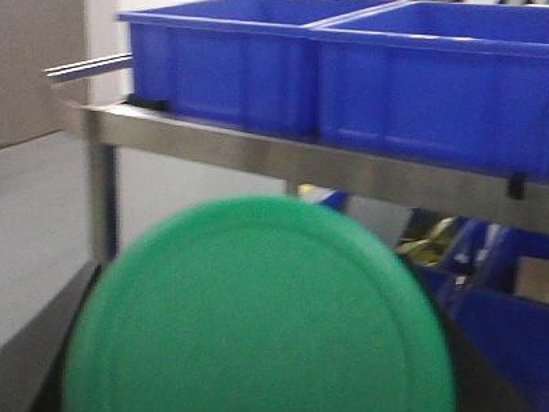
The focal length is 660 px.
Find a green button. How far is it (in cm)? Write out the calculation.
Pixel: (259, 336)
Endpoints: (71, 340), (444, 340)
Size in pixels = 444 - 71 = 373 px
Real size: about 4.7 cm
Depth = focal length * real size / size in pixels = 660 * 4.7 / 373 = 8.3 cm
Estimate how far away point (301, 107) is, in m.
0.951
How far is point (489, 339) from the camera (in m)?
1.214
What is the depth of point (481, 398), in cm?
8.5
